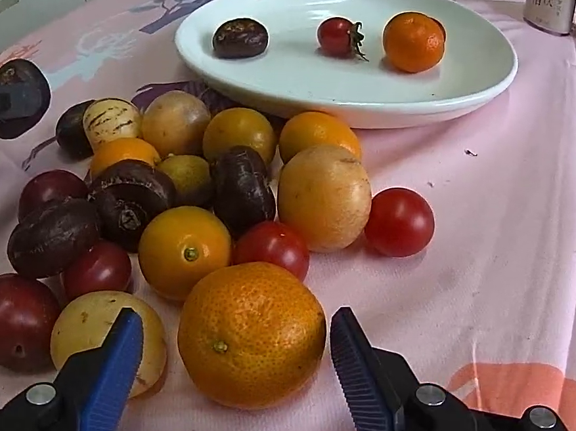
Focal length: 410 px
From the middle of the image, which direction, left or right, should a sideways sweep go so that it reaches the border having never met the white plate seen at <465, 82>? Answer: left
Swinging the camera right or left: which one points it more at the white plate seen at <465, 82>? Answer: right
